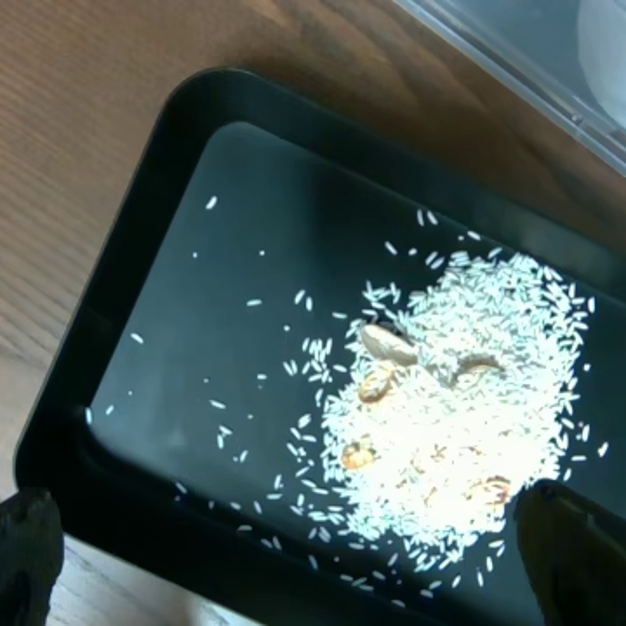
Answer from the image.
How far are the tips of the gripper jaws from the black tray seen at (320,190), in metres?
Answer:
It's 0.170 metres.
